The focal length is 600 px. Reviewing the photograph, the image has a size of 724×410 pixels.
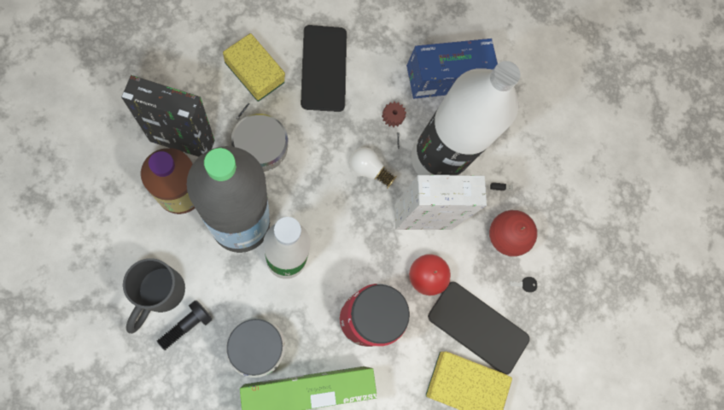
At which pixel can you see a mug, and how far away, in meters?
(151, 289), 0.862 meters

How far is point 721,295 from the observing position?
97.8cm

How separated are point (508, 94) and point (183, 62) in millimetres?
530

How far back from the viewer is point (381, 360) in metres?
0.885

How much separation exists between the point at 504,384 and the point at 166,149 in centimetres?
57.9

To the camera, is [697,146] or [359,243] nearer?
[359,243]

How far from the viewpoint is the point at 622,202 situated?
994 millimetres

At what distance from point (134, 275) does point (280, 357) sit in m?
0.229

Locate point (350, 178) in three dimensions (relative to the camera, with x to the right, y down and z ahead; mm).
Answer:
(-18, -42, 943)

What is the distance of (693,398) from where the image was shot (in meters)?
0.932

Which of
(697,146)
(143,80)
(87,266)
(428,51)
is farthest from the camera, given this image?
(697,146)

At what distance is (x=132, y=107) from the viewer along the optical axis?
77.7 cm

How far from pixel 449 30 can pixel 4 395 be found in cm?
87.0

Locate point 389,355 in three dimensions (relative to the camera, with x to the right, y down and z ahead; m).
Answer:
(0.041, 0.223, 0.888)

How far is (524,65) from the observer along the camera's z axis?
1029mm

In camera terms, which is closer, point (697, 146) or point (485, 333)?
point (485, 333)

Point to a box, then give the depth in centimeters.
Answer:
[440,202], 77.4 centimeters

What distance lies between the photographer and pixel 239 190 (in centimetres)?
64.4

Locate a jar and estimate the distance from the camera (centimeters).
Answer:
(255, 347), 76.6 centimeters

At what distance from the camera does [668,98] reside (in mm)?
1051
